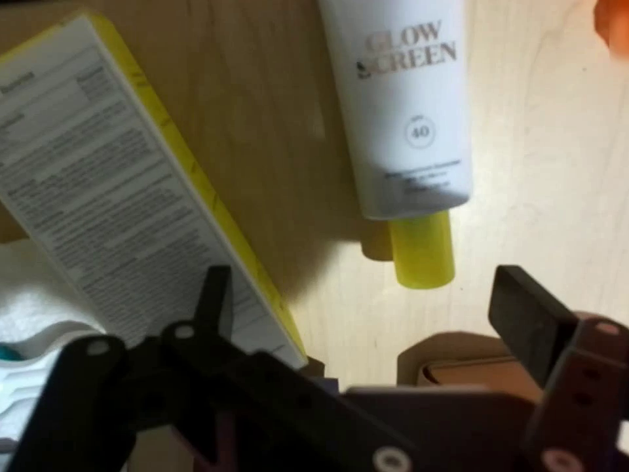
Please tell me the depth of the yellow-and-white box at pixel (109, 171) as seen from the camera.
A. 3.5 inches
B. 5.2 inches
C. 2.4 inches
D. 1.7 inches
B. 5.2 inches
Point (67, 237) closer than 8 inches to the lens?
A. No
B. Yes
B. Yes
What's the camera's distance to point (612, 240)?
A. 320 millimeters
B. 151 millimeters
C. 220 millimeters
C. 220 millimeters
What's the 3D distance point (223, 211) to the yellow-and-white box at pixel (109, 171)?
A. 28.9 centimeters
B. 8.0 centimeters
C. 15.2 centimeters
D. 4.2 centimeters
D. 4.2 centimeters
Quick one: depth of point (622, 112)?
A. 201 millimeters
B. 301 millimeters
A. 201 millimeters
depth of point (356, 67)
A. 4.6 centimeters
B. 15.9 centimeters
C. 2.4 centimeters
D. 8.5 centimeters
B. 15.9 centimeters
